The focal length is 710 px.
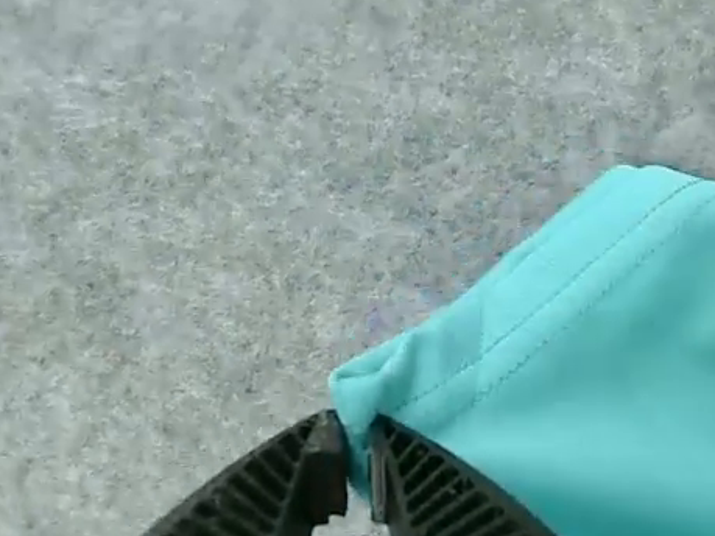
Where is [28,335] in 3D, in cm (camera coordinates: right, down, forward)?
(-9.2, 1.9, 20.3)

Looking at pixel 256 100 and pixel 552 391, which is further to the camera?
pixel 256 100

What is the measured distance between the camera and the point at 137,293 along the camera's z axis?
0.644ft

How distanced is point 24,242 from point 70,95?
42 millimetres

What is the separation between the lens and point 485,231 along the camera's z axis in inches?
7.07

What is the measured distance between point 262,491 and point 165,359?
0.099 meters

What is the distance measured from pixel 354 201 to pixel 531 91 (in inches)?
2.04

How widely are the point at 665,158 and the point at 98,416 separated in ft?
0.543

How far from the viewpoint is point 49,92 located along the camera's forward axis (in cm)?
19.4

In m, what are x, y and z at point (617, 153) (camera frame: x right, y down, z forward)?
(0.064, -0.028, 0.173)

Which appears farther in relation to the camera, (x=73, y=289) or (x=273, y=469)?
(x=73, y=289)

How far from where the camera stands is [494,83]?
176 millimetres

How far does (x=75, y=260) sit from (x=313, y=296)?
67 millimetres

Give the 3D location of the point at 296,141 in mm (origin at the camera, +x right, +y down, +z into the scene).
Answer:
(-16, -33, 185)

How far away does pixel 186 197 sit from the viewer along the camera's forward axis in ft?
0.627

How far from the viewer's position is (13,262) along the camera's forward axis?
7.92 inches

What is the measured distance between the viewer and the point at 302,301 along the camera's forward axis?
0.189 metres

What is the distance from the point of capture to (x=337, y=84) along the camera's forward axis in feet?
0.597

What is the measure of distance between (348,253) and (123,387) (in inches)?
2.92

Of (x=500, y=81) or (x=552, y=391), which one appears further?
(x=500, y=81)

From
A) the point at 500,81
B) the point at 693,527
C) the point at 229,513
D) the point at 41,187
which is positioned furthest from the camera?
the point at 41,187

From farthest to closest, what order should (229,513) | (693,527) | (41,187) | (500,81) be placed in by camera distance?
(41,187)
(500,81)
(693,527)
(229,513)

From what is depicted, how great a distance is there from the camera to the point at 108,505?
8.05 inches
